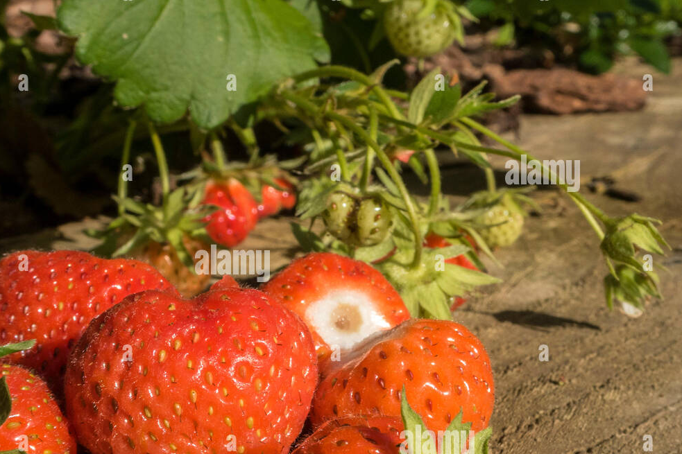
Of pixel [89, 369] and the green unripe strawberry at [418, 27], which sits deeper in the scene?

The green unripe strawberry at [418, 27]

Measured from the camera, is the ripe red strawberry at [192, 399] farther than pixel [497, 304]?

No

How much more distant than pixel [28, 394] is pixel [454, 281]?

Around 3.8 cm

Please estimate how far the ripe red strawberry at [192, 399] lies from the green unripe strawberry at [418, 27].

Around 11.7 cm

